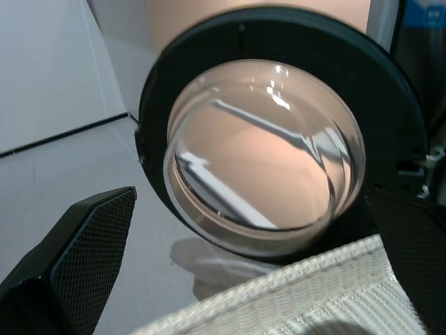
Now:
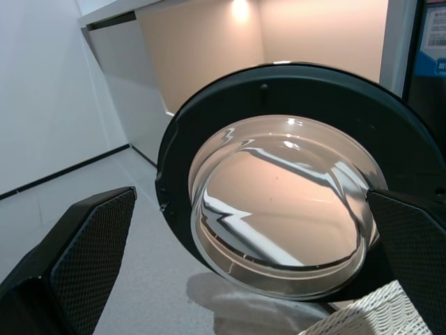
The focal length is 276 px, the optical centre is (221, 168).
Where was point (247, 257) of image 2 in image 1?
[221, 215]
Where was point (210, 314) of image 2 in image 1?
[190, 276]
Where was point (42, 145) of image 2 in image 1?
[38, 107]
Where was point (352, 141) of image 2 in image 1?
[330, 91]
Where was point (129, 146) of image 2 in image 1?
[128, 115]
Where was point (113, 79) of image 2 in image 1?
[112, 42]
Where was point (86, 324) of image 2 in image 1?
on the gripper
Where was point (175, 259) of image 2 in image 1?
[162, 224]
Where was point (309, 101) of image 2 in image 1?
[288, 45]
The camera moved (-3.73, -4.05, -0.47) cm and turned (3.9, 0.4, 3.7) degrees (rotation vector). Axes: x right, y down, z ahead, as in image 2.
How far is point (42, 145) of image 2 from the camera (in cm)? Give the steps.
Match in image 1: (38, 107)
Lens distortion: small
With the camera's turn undone = (38, 107) rotated by (-3.9, -0.4, -3.7) degrees = (34, 138)
Shift in x = 34 - 42 = -8 px, too small to triangulate
Depth by eye ~ 145.2 cm
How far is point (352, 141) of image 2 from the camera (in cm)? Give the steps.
Match in image 1: (330, 91)
Lens distortion: small
With the camera's turn undone = (330, 91) rotated by (-3.9, -0.4, -3.7) degrees = (321, 104)
Shift in y = 104 - 141 = -37 px
Pixels from centre = 104 - 168 = -64 px
Depth = (focal length * move down - pixels from centre * move ahead) / shift = (276 * (-4.05) - (-64) * (-0.47)) / (-37) = (-1117.8 - 30.08) / (-37) = -1147.88 / (-37) = 31.0 cm
